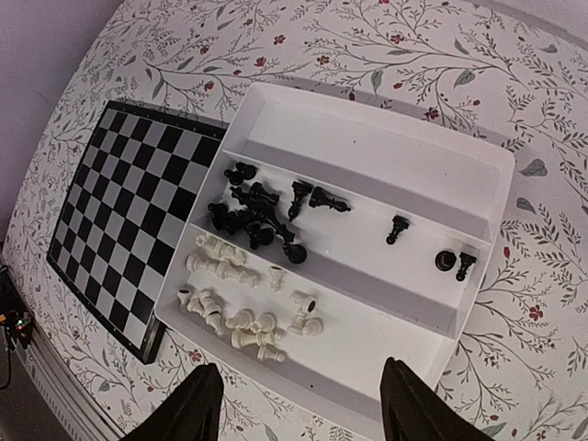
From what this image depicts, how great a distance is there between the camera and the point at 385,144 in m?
0.285

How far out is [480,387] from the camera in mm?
218

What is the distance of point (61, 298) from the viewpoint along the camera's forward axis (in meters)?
0.396

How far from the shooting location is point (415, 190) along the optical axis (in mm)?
269

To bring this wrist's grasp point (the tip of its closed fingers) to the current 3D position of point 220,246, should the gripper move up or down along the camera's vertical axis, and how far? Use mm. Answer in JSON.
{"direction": "up", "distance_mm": 25}

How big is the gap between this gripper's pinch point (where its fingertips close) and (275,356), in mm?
195

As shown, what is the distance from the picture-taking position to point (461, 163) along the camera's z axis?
0.260 metres

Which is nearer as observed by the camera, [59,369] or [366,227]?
[366,227]

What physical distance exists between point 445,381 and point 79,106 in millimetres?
704

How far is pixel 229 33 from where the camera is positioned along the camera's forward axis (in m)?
0.385

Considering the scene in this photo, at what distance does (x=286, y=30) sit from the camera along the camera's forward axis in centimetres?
35.4

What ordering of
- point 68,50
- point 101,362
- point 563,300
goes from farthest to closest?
1. point 68,50
2. point 101,362
3. point 563,300

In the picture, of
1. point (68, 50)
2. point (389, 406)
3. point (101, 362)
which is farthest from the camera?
point (68, 50)

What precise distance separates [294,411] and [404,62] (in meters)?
0.376

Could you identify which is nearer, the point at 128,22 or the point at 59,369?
the point at 59,369

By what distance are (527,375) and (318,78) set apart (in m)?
0.370

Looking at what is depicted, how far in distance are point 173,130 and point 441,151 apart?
0.301 m

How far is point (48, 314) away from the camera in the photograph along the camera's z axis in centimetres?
40.4

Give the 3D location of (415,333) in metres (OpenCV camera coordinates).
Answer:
(0.104, 0.099, 0.245)

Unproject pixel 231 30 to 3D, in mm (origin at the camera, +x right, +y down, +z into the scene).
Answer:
(-90, -267, 385)

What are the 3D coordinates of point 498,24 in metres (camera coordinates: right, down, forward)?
(0.243, -0.233, 0.271)

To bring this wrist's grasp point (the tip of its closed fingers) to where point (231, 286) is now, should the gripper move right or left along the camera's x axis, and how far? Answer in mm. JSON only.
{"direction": "left", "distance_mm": 66}

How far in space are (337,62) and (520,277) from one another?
0.954 ft

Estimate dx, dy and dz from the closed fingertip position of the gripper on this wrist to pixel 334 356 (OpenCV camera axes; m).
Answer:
(0.034, 0.072, 0.168)

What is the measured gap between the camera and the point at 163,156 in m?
0.349

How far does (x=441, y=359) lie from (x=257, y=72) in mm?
361

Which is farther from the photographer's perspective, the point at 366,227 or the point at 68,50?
the point at 68,50
